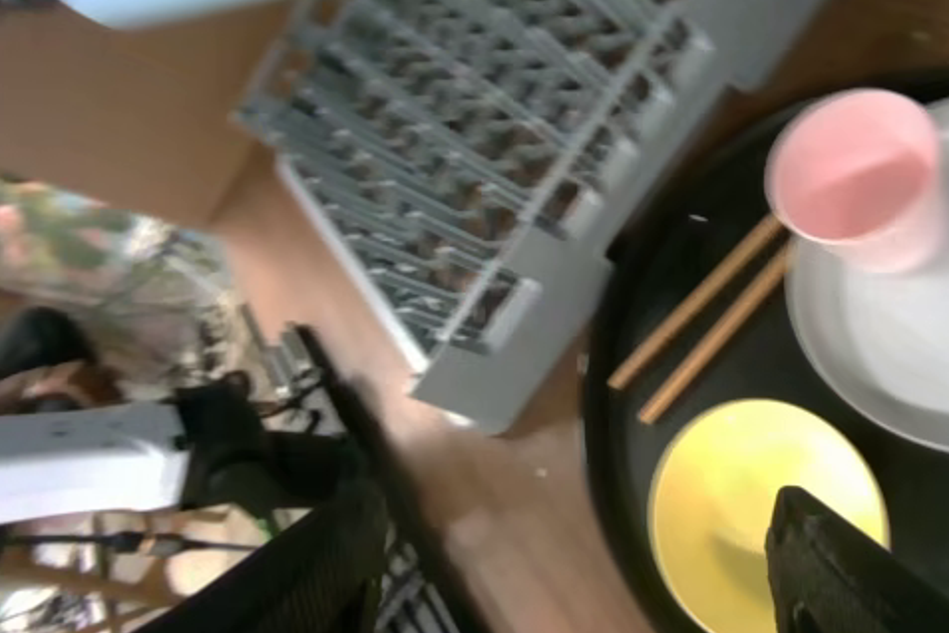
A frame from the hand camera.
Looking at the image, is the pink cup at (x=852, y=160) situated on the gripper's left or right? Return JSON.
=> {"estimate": "right"}
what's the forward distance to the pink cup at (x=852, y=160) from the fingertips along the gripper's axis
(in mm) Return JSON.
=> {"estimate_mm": 256}
